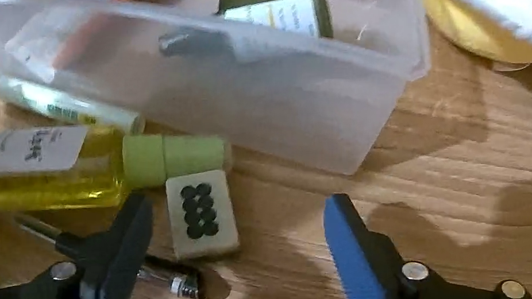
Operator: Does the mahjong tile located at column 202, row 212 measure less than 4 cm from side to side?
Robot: Yep.
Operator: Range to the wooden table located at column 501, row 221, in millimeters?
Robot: ~134 mm.
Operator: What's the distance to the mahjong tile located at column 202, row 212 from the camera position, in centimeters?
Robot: ~13.2 cm.
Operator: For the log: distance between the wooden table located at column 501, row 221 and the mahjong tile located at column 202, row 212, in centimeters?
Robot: ~14.5 cm.
